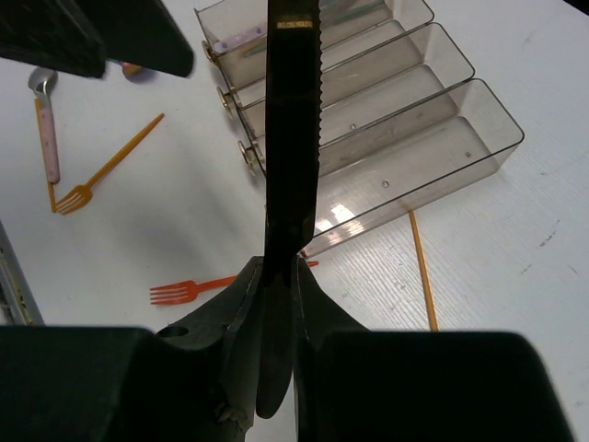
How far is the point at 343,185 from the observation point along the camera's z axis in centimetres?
39.1

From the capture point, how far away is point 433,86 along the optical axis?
407 millimetres

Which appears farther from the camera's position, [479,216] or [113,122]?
[113,122]

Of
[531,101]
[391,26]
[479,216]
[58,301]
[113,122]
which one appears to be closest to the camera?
[479,216]

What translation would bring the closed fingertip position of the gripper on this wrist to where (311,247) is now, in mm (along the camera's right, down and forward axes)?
(23, 4, 211)

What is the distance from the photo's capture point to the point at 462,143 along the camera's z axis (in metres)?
0.381

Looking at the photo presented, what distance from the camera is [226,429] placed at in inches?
2.95

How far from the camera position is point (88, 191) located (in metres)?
0.443

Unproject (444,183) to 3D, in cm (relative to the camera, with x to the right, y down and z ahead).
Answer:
(13.9, -4.0, 33.5)

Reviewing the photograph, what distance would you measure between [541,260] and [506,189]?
7.6 cm

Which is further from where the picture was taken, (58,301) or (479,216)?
(58,301)

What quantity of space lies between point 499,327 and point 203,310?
0.320 meters

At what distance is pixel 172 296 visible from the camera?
0.383 m

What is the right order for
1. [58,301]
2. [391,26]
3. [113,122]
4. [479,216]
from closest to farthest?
[479,216]
[58,301]
[391,26]
[113,122]

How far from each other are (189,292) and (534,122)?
0.406 meters

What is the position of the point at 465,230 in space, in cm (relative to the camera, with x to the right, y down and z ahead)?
(16.8, 0.4, 35.4)

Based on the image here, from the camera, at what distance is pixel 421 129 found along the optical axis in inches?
15.28

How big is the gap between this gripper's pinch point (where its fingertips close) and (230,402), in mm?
83

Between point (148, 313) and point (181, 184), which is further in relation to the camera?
point (181, 184)

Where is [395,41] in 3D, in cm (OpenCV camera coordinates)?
(11.5, -21.1, 41.0)

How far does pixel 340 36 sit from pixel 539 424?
19.32 inches

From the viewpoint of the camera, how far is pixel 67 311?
0.404 m

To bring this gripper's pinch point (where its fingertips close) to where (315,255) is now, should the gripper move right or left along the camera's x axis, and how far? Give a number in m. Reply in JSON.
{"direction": "right", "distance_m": 0.027}

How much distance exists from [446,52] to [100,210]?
1.411 ft

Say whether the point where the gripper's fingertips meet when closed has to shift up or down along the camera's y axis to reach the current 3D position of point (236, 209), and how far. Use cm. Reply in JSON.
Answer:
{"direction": "up", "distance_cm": 3.5}

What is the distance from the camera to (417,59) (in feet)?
1.358

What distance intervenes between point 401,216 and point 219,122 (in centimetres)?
24.6
